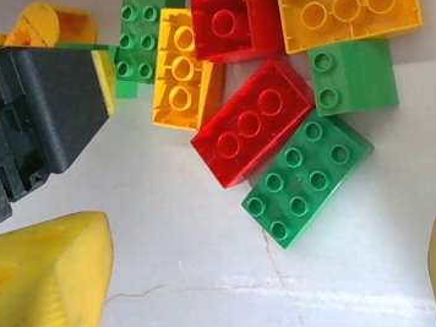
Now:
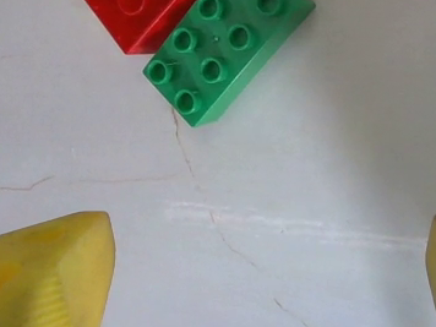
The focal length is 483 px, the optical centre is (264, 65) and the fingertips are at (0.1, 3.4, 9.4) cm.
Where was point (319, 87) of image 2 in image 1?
[382, 212]
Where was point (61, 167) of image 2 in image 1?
[170, 277]
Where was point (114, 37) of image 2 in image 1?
[214, 174]
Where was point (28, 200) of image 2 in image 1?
[142, 304]
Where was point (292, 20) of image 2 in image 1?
[357, 163]
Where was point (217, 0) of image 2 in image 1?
[299, 152]
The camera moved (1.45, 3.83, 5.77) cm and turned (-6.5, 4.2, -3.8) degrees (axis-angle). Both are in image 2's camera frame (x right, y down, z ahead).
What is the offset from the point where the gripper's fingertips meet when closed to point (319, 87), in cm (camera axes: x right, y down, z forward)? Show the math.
Same point in image 1: (382, 212)
Lens distortion: small
Without the rotation = (382, 212) rotated by (6.5, -4.2, 3.8) degrees = (335, 158)
Parallax in y = 158 - 87 = 71 px
Pixels from centre = 158 - 65 = 93 px
Depth = (focal length * move down - pixels from centre * move ahead) / parallax = (483 * 3.83 - 93 * 5.77) / 71 = (1849.89 - 536.61) / 71 = 1313.28 / 71 = 18.5 cm
Right of the camera = (x - centre x) * depth / focal length = (319 - 264) * 18.5 / 483 = 2.1 cm
Down from the camera = (y - centre y) * depth / focal length = (87 - 65) * 18.5 / 483 = 0.8 cm
Offset = (right, down, depth) - fingertips = (2.1, 0.8, 18.5) - (0.1, 3.4, 9.4) = (2.0, -2.6, 9.1) cm
Would the fingertips close on that exact spot? no
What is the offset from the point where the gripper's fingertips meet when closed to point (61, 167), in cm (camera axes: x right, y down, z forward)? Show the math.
Same point in image 1: (170, 277)
Lens distortion: small
Without the rotation = (170, 277) rotated by (6.5, -4.2, 3.8) degrees = (126, 210)
Parallax in x = 126 - 61 = 65 px
Pixels from centre = 126 - 264 = -138 px
Depth = (focal length * move right - pixels from centre * move ahead) / parallax = (483 * 1.45 - (-138) * 5.77) / 65 = (700.35 - (-796.26)) / 65 = 1496.61 / 65 = 23.0 cm
Right of the camera = (x - centre x) * depth / focal length = (61 - 264) * 23.0 / 483 = -9.7 cm
Down from the camera = (y - centre y) * depth / focal length = (167 - 65) * 23.0 / 483 = 4.9 cm
Offset = (right, down, depth) - fingertips = (-9.7, 4.9, 23.0) - (0.1, 3.4, 9.4) = (-9.8, 1.5, 13.6) cm
Would the fingertips close on that exact spot? no
